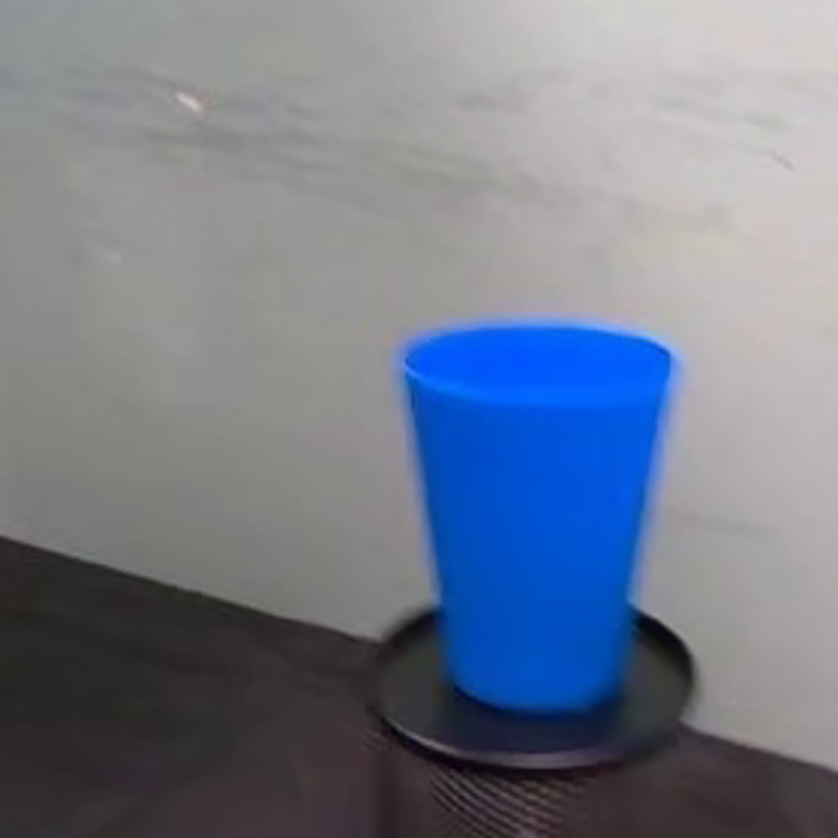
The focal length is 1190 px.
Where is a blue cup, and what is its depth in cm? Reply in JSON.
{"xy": [536, 419], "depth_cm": 24.1}
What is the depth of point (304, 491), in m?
0.89
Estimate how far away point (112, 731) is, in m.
0.44
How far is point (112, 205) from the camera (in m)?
0.86
